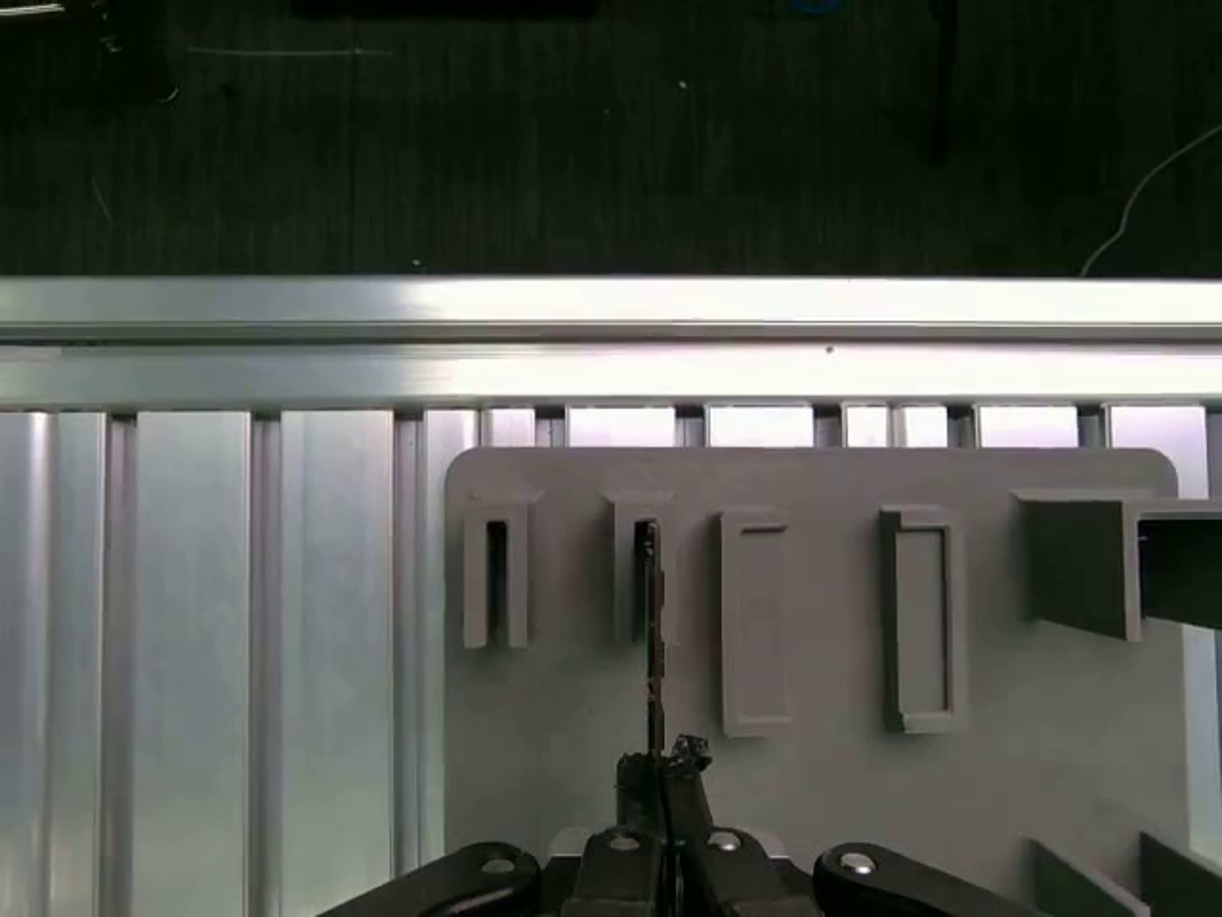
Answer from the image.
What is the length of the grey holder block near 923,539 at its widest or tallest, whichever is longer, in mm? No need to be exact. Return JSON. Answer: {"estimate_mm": 59}
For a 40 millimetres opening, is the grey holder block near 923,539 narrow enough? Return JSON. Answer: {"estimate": true}
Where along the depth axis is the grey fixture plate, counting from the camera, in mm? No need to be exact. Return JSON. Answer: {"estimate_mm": 210}
